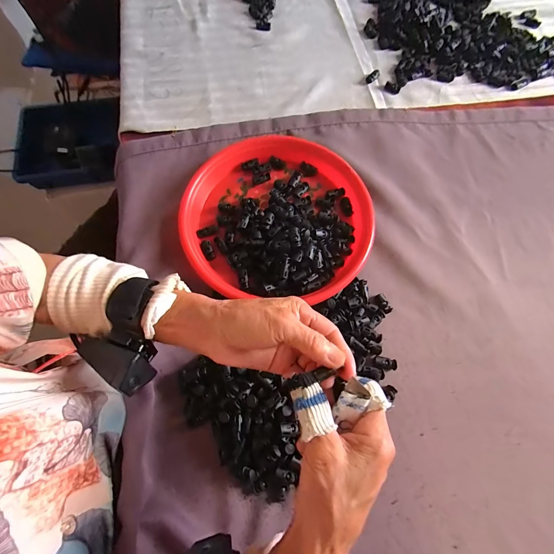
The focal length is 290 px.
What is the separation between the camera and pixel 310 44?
539mm

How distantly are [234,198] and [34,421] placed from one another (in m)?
0.330

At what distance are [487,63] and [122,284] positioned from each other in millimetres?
692

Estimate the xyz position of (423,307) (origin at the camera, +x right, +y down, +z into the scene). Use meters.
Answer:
(0.194, 0.040, 0.382)

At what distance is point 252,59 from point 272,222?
13.64 inches

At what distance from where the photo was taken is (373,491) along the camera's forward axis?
191 millimetres

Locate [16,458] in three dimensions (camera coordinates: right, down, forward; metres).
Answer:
(-0.165, 0.115, 0.182)

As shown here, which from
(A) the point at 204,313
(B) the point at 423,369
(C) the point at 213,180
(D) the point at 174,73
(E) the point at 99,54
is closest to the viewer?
(A) the point at 204,313

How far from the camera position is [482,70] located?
1.688 feet

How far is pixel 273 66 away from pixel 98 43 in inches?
27.09

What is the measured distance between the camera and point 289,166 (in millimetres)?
448

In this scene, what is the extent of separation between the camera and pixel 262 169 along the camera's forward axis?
0.439 metres

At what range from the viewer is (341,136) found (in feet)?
1.502

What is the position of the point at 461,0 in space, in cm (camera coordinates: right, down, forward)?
(36.1, -54.0, 56.3)

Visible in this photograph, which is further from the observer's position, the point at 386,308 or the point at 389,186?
the point at 389,186

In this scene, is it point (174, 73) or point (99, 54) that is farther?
point (99, 54)

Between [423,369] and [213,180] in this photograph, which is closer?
[423,369]

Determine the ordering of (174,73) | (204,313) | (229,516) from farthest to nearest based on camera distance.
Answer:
1. (174,73)
2. (229,516)
3. (204,313)

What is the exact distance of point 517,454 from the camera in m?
0.327

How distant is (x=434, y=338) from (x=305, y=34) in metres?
0.590

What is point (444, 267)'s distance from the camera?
15.74 inches

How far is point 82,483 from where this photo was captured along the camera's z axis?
26.0cm

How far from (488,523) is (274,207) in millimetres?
437
